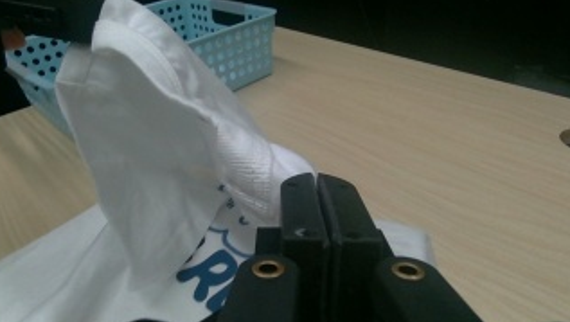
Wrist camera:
What's nearer the camera in this picture, pixel (358, 71) or the fabric at (155, 168)?
A: pixel (358, 71)
B: the fabric at (155, 168)
B
How far does the camera sit from pixel (293, 214)?
A: 85 mm
B: 45 mm
C: 160 mm
D: 24 mm
A
I want to know how far pixel (209, 263) is from the camera.
A: 268 mm
B: 184 mm
A
How far back from the lens is pixel (105, 171)?
A: 119 mm
B: 210 mm
B
